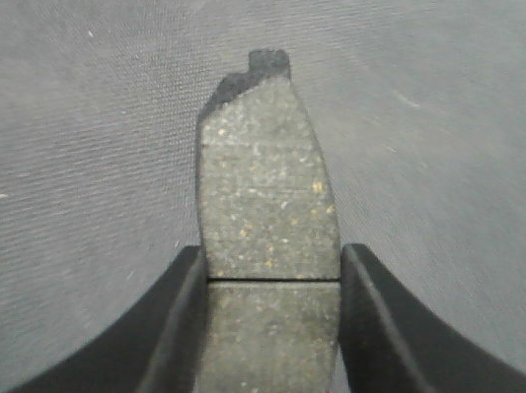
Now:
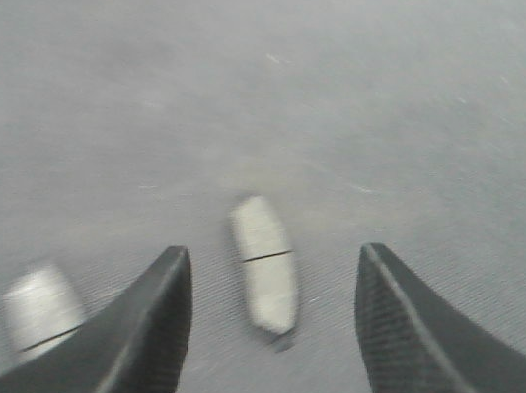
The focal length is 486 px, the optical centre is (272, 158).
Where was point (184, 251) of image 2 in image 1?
moved
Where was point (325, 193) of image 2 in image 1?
[357, 98]
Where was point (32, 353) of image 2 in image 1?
out of view
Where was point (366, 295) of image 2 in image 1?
on the gripper
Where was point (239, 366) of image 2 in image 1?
hidden
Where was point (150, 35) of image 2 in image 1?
out of view
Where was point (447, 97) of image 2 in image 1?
out of view
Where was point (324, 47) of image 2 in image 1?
out of view
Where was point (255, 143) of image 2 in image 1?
[266, 1]
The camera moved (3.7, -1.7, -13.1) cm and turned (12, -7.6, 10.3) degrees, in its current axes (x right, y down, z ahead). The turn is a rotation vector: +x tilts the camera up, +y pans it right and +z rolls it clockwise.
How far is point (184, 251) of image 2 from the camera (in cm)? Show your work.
Same point in image 1: it moved, so can't triangulate
Depth by eye ~ 11.5 cm
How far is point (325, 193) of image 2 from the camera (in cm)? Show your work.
Same point in image 1: (357, 98)
Lens distortion: small
Without the rotation = (357, 98) rotated by (-12, 7.6, -10.3) degrees = (421, 179)
Shift in x = 421 - 325 = 96 px
Pixels from centre = 421 - 272 = 149 px
Depth = (focal length * move right - pixels from centre * move ahead) / shift = (486 * 3.7 - 149 * (-13.1)) / 96 = (1798.2 - (-1951.9)) / 96 = 3750.1 / 96 = 39.1 cm
